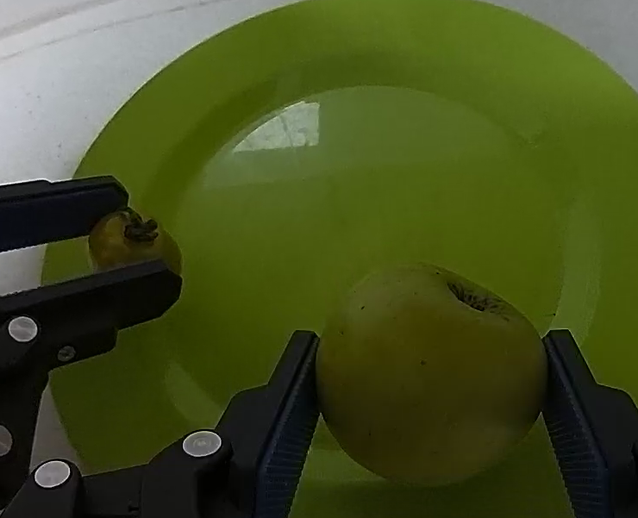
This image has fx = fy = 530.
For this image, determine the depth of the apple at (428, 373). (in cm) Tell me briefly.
Its depth is about 9.2 cm.
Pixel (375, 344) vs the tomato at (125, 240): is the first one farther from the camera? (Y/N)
N
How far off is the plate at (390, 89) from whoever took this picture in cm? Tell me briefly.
Estimated at 19.5 cm.
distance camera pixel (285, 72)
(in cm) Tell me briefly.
I'd say 20.3 cm.
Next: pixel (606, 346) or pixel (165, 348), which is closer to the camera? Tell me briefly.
Going with pixel (606, 346).
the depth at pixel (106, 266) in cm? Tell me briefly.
Roughly 14.7 cm from the viewpoint.
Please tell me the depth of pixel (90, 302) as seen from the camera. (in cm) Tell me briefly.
I'd estimate 12.0 cm.
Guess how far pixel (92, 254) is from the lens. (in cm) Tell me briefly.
The depth is 15.1 cm.
